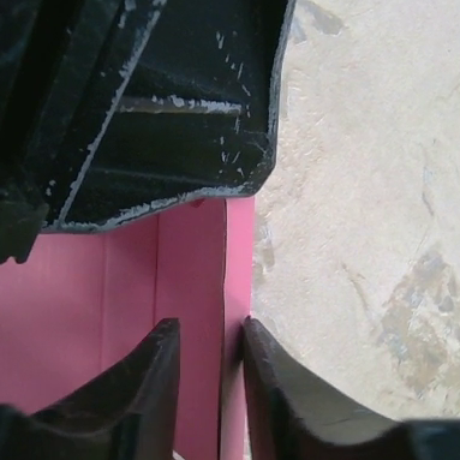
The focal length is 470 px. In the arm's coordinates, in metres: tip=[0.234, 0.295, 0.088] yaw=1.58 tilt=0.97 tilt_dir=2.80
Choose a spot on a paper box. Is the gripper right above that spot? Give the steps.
Paper box: pixel (1, 324)
Going straight down, the gripper lands at: (209, 328)
Offset right in the picture ~ -0.057 m
Offset up in the picture ~ -0.003 m
Picture right, in the arm's axes = (cos(yaw), sin(yaw)) = (cos(1.58), sin(1.58)) = (-0.009, 1.000)
Picture up, in the arm's axes = (-sin(yaw), cos(yaw)) = (-1.000, -0.009)
Move = offset right * picture right + offset up * picture up = -0.057 * (-0.009, 1.000) + (-0.003) * (-1.000, -0.009) = (0.004, -0.057) m
New position = tip + move = (0.234, 0.295) + (0.004, -0.057) = (0.238, 0.238) m
Length of the move = sqrt(0.004**2 + (-0.057)**2) = 0.057 m
Lined up (within 0.02 m)? 0.057 >= 0.02, so no
